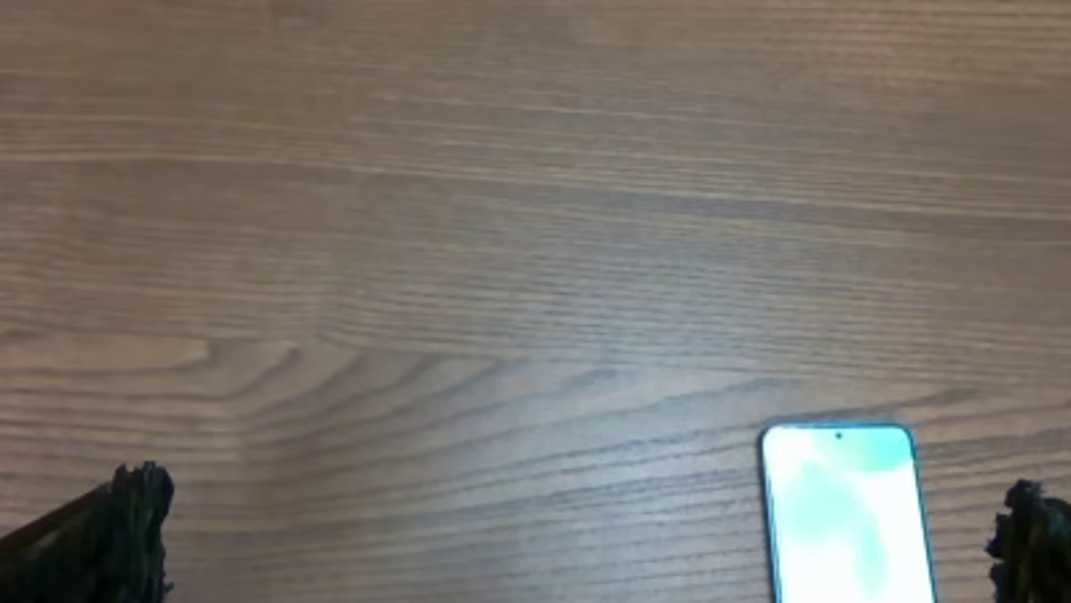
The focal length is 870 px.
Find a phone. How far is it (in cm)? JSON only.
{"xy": [847, 521], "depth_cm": 40.2}
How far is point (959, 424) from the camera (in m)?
0.434
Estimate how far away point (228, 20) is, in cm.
45.0
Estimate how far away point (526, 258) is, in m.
0.431
